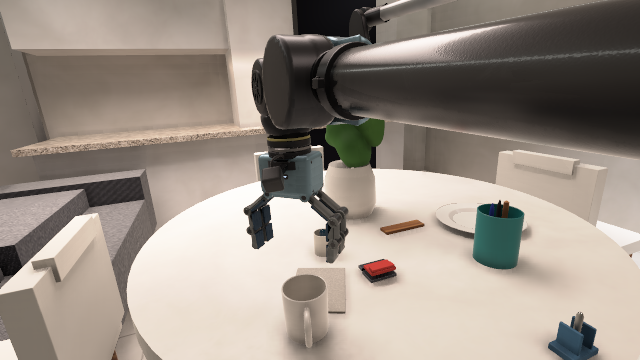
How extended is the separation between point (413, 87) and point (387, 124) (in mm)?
3285

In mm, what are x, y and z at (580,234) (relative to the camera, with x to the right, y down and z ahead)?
(746, 156, 881)

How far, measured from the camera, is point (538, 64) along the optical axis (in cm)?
11.4

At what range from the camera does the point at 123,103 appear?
3.01 m

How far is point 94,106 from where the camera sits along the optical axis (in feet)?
9.62

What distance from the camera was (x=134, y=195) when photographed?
2.26m

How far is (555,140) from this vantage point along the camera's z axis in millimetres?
123

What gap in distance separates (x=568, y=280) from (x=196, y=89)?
3.33 meters

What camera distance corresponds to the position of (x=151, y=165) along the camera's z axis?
261.6 centimetres

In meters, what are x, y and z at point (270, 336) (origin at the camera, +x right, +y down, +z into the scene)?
(-0.092, 0.289, 0.569)

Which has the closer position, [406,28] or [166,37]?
[166,37]

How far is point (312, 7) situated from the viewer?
275.0cm

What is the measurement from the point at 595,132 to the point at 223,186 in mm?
2943

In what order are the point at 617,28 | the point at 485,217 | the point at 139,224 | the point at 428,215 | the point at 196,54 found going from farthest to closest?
the point at 196,54, the point at 139,224, the point at 428,215, the point at 485,217, the point at 617,28

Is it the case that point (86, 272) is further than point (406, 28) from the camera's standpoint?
No

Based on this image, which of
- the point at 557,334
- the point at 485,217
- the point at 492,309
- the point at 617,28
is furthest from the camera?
the point at 485,217

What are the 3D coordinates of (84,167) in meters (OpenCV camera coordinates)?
(-1.876, -0.100, 2.449)

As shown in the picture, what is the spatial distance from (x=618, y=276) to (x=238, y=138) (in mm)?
2625

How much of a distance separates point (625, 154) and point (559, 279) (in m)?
0.76

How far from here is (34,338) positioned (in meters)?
0.61

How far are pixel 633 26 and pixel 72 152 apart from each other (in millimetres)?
3072

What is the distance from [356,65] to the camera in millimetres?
223

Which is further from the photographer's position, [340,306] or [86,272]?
[86,272]
